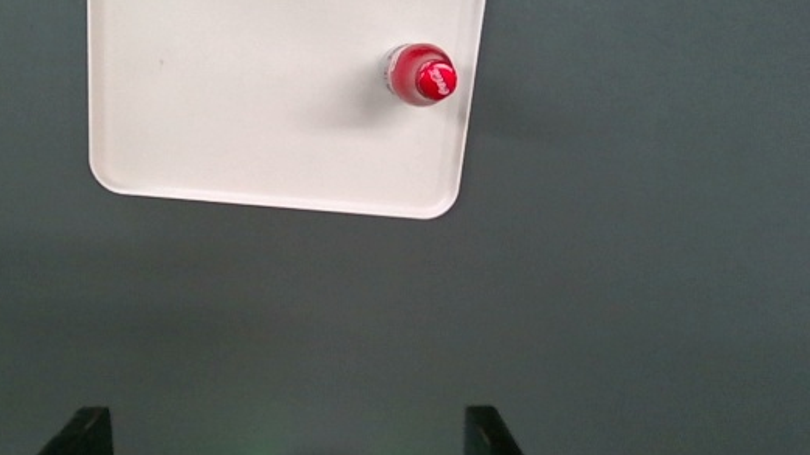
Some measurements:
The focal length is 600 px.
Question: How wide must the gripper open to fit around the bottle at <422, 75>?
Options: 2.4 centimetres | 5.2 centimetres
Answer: 5.2 centimetres

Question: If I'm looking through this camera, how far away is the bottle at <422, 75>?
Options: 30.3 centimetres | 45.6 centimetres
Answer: 45.6 centimetres

